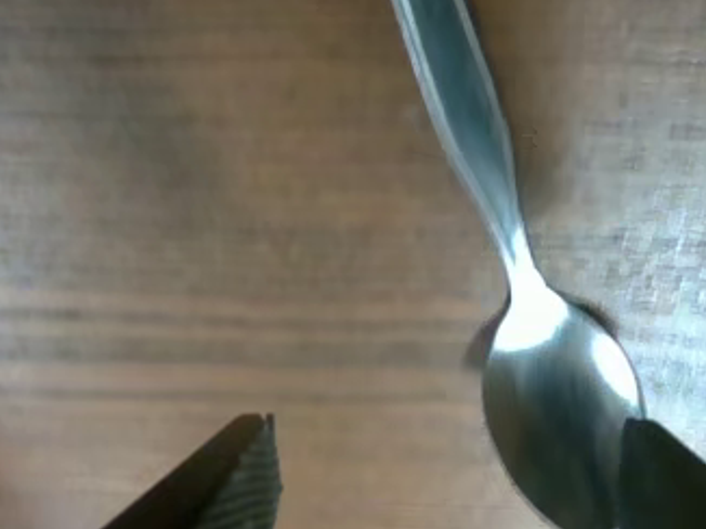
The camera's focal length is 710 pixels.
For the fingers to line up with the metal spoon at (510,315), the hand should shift 0.012 metres to the right.
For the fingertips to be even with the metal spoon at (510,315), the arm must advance 0.031 metres.
